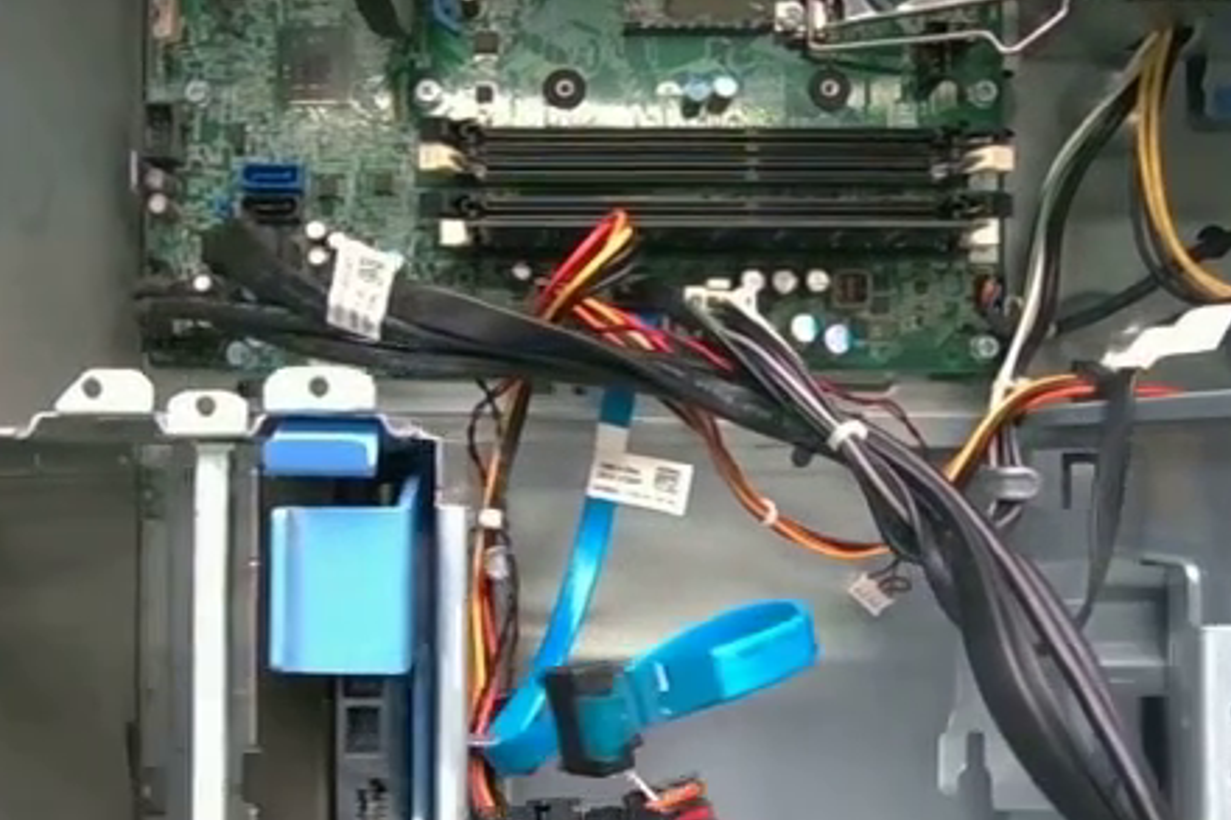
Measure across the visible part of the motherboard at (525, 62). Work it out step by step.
Physical span ≈ 24.3 cm
Edge pixels: (149, 62), (1002, 62)
Span in pixels = 1002 − 149 = 853 px
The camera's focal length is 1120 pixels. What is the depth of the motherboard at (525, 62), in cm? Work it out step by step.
Depth = focal length × physical span / span in pixels = 1120 × 24.3 / 853 = 31.9 cm
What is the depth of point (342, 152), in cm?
31.7
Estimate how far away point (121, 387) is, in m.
0.175
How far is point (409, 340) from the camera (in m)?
0.246
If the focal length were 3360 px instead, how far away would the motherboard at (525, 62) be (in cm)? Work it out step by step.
Depth = focal length × physical span / span in pixels = 3360 × 24.3 / 853 = 95.7 cm
